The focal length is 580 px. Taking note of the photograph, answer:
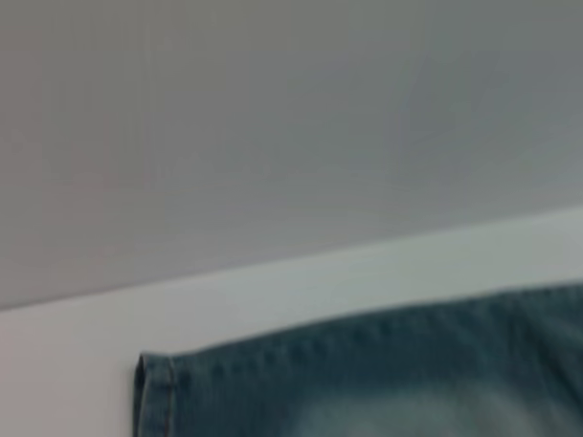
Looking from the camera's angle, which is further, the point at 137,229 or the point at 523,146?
the point at 523,146

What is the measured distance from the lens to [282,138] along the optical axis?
0.412 metres

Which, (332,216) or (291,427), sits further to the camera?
(332,216)

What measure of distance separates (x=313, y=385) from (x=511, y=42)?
0.924 ft

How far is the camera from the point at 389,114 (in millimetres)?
430

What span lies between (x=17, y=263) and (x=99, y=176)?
0.290 ft

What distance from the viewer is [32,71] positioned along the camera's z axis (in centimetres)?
33.0

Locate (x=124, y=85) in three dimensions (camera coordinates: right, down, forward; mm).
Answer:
(-100, -80, 352)

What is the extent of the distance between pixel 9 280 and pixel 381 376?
0.866 feet

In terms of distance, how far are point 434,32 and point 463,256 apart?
0.188 m

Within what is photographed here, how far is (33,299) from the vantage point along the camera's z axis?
0.427m

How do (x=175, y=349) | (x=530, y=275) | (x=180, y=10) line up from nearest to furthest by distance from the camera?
(x=180, y=10) → (x=175, y=349) → (x=530, y=275)

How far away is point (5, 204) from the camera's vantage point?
37.4cm

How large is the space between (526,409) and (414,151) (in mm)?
203

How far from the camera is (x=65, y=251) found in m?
0.409

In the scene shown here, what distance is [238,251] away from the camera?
0.460m

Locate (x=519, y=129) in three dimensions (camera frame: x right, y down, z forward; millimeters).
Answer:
(187, -73, 486)

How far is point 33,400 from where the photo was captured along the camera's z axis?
0.358 m

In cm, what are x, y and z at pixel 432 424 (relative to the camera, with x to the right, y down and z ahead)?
(8.2, 12.1, 34.5)

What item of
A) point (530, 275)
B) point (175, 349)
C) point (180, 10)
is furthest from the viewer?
point (530, 275)

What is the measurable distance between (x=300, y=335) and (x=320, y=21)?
0.678ft

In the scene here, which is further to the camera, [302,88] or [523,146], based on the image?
[523,146]

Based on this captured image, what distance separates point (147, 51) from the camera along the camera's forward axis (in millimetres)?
345
